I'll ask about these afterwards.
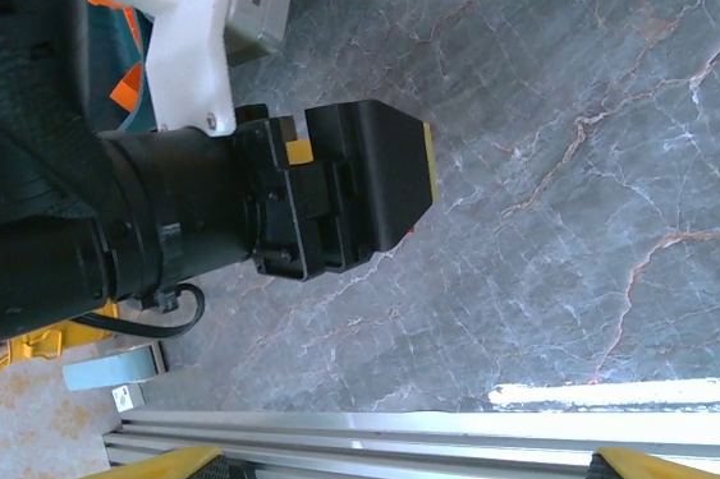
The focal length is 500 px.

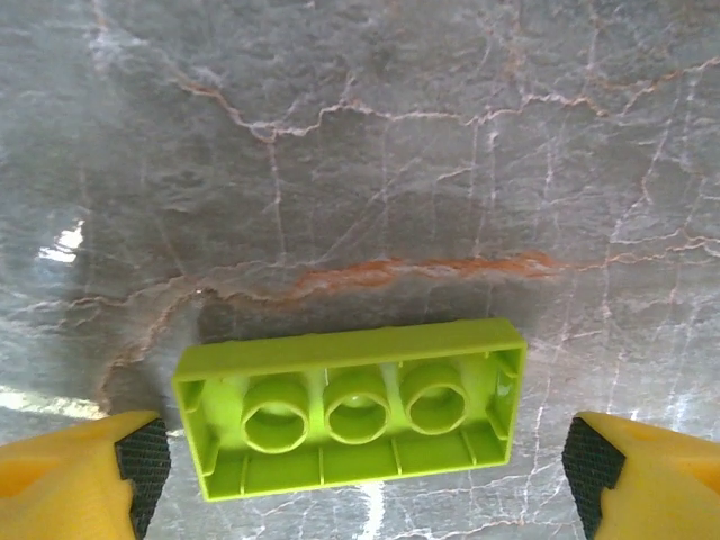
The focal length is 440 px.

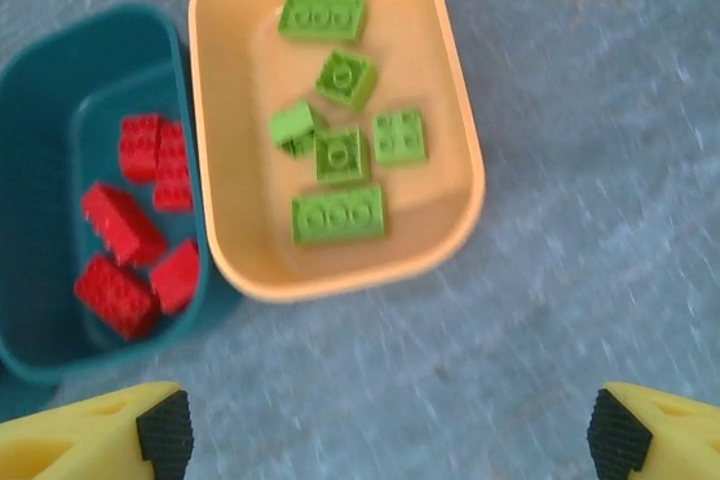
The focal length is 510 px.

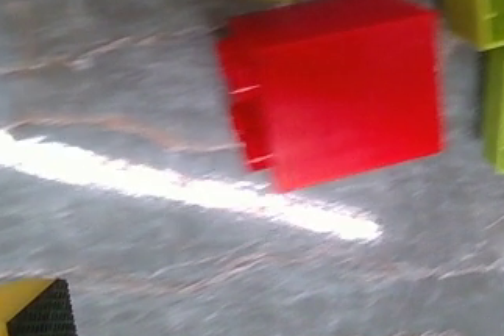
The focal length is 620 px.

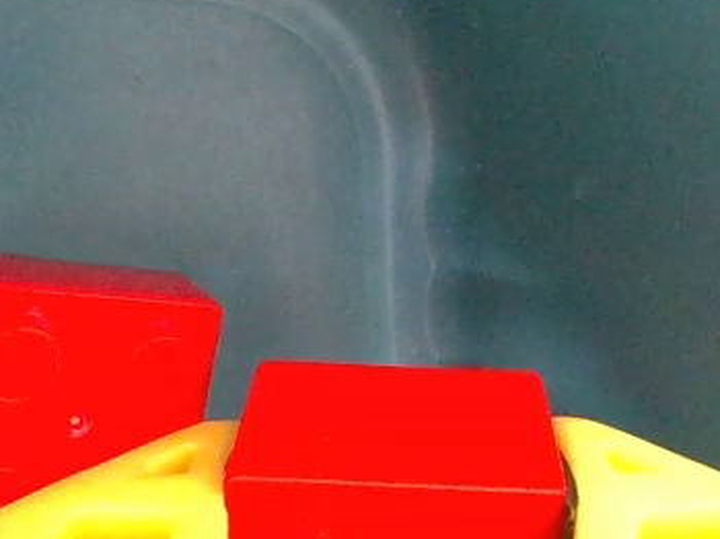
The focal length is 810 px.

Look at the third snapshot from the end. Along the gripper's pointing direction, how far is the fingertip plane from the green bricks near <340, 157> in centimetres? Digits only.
24.8
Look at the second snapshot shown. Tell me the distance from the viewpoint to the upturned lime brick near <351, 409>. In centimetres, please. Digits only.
9.0
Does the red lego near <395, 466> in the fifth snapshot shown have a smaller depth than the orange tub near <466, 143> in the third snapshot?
Yep
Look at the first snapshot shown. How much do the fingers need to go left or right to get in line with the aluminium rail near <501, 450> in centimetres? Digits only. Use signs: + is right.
5.8
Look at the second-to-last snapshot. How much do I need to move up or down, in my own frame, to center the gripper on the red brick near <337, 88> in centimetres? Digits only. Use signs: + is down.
-1.7
